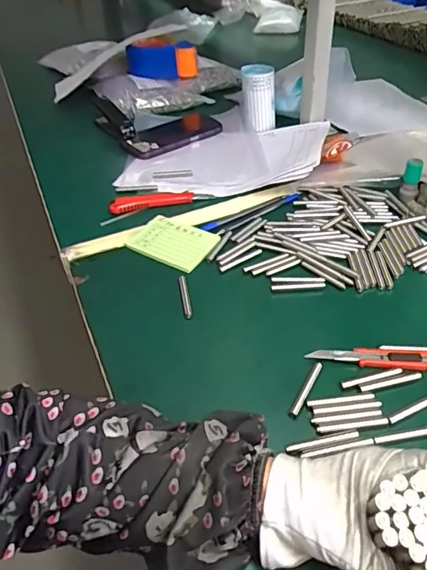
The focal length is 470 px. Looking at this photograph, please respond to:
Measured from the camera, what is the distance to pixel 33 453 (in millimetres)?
316

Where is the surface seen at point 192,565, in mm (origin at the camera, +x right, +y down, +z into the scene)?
(-12, 175, 319)

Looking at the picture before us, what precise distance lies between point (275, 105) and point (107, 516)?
693mm

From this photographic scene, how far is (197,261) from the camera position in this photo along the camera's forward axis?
558 mm

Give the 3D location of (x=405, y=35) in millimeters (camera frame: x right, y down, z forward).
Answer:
(529, -687, 1202)

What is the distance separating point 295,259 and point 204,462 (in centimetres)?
28.8

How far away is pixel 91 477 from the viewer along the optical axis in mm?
311

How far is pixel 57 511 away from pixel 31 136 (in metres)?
0.88

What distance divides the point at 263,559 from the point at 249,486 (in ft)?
0.14

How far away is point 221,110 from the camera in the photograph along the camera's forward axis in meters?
0.92

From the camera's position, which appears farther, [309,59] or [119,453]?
[309,59]

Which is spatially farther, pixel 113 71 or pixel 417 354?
pixel 113 71

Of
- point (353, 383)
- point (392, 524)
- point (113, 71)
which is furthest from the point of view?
point (113, 71)

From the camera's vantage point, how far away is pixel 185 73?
0.96 m

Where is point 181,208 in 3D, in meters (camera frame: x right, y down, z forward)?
(-0.044, -0.107, 0.652)

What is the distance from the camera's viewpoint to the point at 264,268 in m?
0.54

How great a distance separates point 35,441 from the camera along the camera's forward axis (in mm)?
317

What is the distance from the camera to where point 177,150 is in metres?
0.80

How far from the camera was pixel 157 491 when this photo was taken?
12.35 inches

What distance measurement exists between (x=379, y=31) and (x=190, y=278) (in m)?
1.16

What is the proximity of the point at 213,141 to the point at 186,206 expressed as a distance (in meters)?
0.22

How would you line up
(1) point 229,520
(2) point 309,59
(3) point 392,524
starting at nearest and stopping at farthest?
(3) point 392,524 < (1) point 229,520 < (2) point 309,59

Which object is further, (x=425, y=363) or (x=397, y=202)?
(x=397, y=202)
